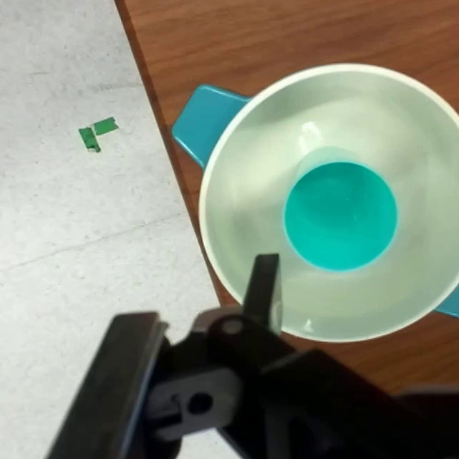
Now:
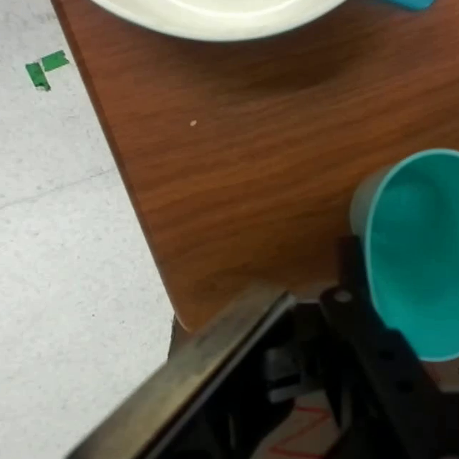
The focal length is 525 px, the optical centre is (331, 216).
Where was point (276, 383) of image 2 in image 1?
on the gripper
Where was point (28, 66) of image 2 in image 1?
[81, 130]
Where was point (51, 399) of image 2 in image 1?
hidden
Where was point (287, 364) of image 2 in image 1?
on the gripper
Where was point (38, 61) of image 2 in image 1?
[90, 126]
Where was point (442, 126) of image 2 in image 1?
out of view
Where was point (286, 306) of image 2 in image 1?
on the gripper
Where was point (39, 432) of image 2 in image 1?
hidden
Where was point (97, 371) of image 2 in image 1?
hidden
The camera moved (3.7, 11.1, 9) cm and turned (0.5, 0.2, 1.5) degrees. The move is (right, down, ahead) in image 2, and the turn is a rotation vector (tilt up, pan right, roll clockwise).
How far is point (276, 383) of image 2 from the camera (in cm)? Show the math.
Match in image 1: it moves with the camera, so can't triangulate
Depth ≈ 11.6 cm
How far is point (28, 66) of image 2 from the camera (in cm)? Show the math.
Match in image 1: (81, 130)
Lens distortion: small
Without the rotation = (81, 130) rotated by (-0.5, -0.2, -1.5) degrees = (77, 141)
Parallax in y = 141 − 66 = 75 px
Pixels from centre = 141 − 216 = -75 px
Depth = (focal length × move down − pixels from centre × move ahead) / parallax = (525 × 11.1 − (-75) × 9) / 75 = (5827.5 − (-675)) / 75 = 6502.5 / 75 = 86.7 cm
